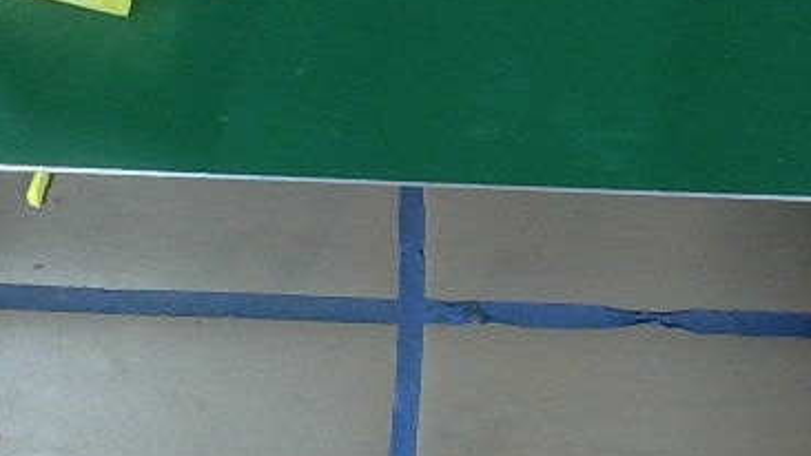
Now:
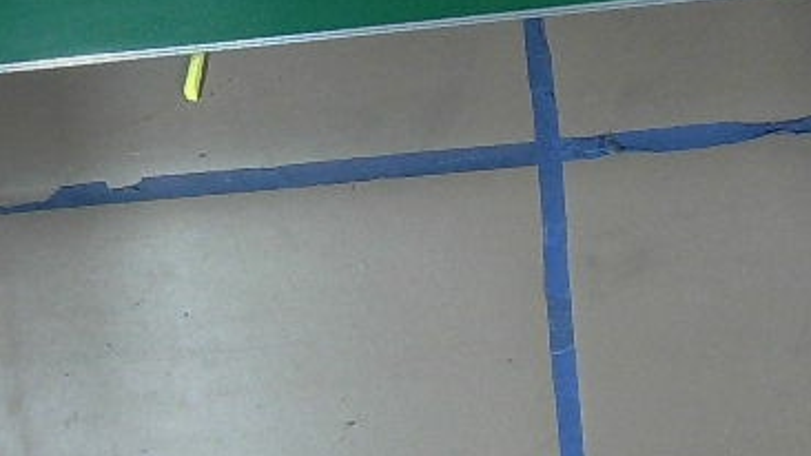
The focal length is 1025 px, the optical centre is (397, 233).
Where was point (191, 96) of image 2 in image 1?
[34, 202]
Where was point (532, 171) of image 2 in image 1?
[392, 330]
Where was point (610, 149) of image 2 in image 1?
[474, 317]
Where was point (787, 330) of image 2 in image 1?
out of view
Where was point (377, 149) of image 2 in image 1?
[229, 286]
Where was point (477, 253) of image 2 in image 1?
[322, 410]
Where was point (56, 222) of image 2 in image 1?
out of view
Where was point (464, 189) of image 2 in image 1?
[316, 340]
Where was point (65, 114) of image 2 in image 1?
out of view
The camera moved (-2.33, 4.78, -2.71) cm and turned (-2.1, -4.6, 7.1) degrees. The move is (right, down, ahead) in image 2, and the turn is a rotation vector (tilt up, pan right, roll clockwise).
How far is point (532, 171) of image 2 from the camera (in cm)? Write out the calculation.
In image 1: (392, 330)
Lens distortion: small
With the camera's turn undone = (392, 330) rotated by (2.1, 4.6, -7.1) degrees = (484, 287)
Shift in y = 287 − 171 = 116 px
Pixels from centre = 287 − 233 = 54 px
Depth = (focal length × move down − pixels from centre × move ahead) ÷ shift = (1025 × 4.78 − 54 × (-2.71)) ÷ 116 = (4899.5 − (-146.34)) ÷ 116 = 5045.84 ÷ 116 = 43.5 cm
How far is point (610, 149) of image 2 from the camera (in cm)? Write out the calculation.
In image 1: (474, 317)
Lens distortion: small
With the camera's turn undone = (474, 317) rotated by (2.1, 4.6, -7.1) degrees = (565, 265)
Shift in y = 265 − 149 = 116 px
Pixels from centre = 265 − 233 = 32 px
Depth = (focal length × move down − pixels from centre × move ahead) ÷ shift = (1025 × 4.78 − 32 × (-2.71)) ÷ 116 = (4899.5 − (-86.72)) ÷ 116 = 4986.22 ÷ 116 = 43.0 cm
